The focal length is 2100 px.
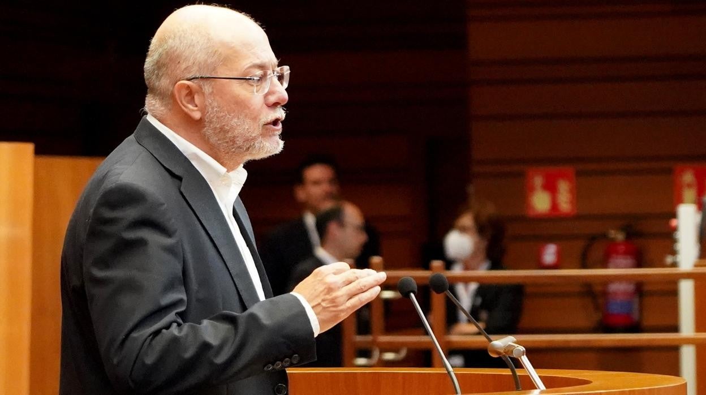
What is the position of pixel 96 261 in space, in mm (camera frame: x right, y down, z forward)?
(-437, 108, 3572)

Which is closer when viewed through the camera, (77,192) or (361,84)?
(77,192)

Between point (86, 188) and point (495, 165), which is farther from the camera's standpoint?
point (495, 165)

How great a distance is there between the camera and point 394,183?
678 inches

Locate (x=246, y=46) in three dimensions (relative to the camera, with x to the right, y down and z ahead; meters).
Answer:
(-0.21, -0.29, 4.09)

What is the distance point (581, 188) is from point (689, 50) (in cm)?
124

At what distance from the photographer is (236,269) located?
3.93 metres

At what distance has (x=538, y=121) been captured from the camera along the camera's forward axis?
15117mm

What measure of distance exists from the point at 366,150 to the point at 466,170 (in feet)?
2.95

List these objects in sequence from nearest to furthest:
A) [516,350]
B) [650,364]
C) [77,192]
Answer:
[516,350] → [77,192] → [650,364]

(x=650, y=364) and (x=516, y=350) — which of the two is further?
(x=650, y=364)

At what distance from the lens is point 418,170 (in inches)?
674

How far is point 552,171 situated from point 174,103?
1095cm

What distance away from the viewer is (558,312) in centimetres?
1495

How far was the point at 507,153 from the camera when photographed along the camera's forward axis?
594 inches

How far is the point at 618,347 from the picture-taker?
15086 millimetres

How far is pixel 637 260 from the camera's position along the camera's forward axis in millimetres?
14602

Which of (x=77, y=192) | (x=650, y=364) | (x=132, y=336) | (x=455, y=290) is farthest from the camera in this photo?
(x=650, y=364)

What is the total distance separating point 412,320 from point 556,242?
9.41 feet

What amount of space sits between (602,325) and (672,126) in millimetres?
1536

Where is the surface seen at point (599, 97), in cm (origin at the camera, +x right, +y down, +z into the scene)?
(177, -72, 1502)

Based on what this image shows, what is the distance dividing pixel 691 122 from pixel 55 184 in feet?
25.7

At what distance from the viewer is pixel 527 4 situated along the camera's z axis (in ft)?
49.3
